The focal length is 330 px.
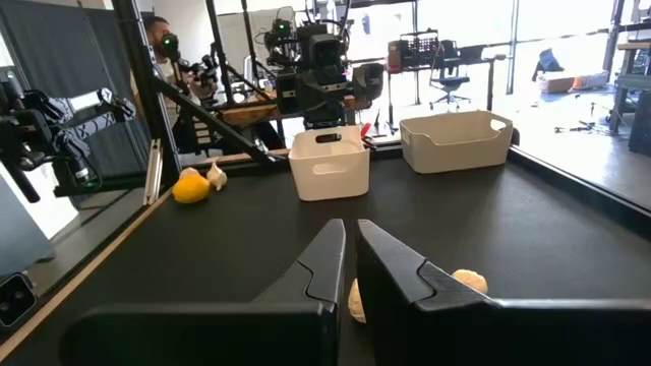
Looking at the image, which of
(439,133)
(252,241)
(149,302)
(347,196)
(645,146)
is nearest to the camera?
(149,302)

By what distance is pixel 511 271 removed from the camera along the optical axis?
33.2cm

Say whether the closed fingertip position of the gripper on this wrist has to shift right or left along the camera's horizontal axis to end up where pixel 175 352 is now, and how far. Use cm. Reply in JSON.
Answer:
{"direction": "left", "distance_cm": 2.6}

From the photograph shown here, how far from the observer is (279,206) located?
0.54m

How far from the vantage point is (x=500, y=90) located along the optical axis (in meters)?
3.49

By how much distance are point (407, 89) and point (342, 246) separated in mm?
3286

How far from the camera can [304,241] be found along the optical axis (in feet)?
1.43

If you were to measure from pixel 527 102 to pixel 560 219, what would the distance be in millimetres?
3704

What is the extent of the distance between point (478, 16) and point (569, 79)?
3.664 ft

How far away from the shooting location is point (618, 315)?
0.03 metres

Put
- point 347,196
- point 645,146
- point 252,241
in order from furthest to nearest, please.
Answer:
point 645,146
point 347,196
point 252,241

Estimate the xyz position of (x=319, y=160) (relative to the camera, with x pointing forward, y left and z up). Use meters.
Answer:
(0.514, 0.006, 0.037)

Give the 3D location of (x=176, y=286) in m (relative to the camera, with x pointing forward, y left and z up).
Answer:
(0.384, 0.173, -0.120)

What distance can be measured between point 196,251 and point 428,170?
1.353 feet

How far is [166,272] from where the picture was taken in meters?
0.41

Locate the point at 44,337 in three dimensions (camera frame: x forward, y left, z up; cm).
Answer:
(33.7, 28.8, -15.8)

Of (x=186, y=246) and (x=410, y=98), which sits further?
(x=410, y=98)

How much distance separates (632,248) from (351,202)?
333mm

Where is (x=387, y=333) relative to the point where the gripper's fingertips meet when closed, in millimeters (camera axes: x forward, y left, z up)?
(-37, -3, -14)

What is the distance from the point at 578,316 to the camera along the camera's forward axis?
0.03 meters

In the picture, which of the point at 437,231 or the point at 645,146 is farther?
the point at 645,146

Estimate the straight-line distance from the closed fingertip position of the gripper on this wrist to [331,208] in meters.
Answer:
0.40

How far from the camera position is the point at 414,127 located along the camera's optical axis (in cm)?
69.2

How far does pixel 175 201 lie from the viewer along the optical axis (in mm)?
624

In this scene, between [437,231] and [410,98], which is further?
[410,98]

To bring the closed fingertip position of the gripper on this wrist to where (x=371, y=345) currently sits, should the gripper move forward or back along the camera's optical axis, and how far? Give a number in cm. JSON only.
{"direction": "forward", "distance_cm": 16.6}

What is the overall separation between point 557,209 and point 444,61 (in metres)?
2.84
